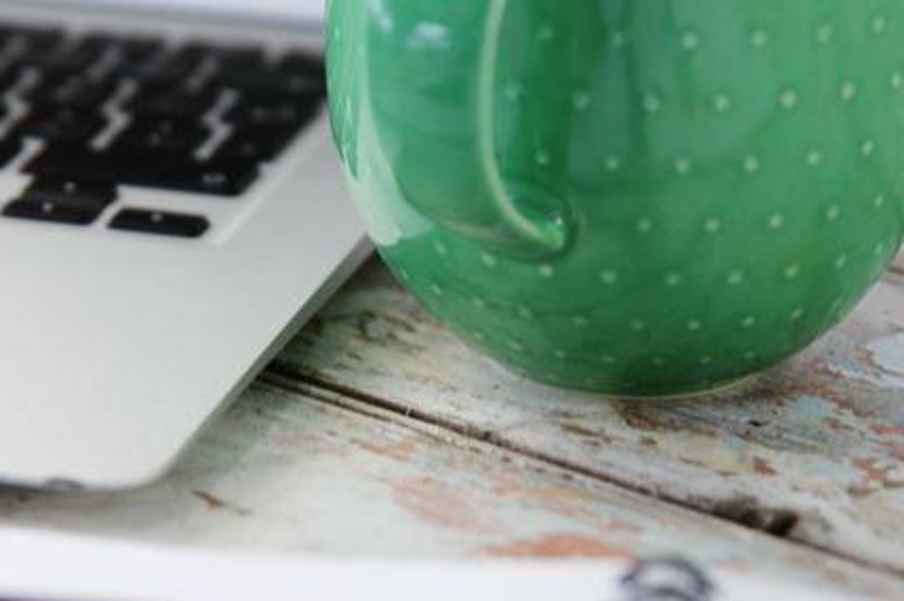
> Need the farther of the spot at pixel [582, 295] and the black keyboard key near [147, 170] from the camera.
black keyboard key near [147, 170]
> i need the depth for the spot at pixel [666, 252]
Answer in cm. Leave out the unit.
42.6
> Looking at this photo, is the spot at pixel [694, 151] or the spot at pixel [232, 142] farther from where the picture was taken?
spot at pixel [232, 142]
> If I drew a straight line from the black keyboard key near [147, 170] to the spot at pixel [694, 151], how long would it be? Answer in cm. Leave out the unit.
12.7
